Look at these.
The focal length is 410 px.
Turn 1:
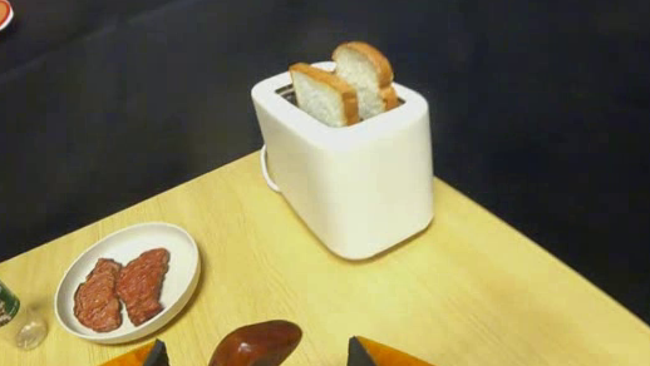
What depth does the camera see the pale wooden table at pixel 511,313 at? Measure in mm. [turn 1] 337 millimeters.
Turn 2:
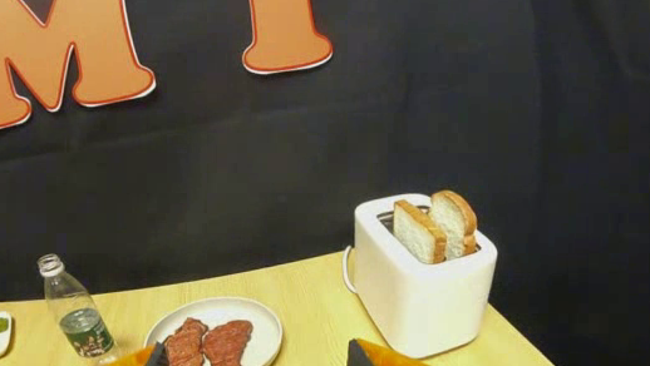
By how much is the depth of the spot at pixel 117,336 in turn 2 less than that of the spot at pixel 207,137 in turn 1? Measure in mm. 139 millimeters.
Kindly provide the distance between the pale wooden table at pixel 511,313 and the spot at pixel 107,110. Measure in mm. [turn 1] 666 millimeters.
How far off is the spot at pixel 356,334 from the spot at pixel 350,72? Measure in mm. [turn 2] 529 millimeters.
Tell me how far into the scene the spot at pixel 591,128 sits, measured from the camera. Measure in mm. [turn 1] 629 millimeters.
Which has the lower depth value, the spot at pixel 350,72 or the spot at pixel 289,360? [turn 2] The spot at pixel 289,360.
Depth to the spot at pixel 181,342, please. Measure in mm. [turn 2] 539 millimeters.
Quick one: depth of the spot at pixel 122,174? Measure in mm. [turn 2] 709 millimeters.
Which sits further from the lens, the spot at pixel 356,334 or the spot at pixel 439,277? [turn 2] The spot at pixel 356,334.
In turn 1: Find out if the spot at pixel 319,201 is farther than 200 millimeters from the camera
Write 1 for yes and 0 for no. 1
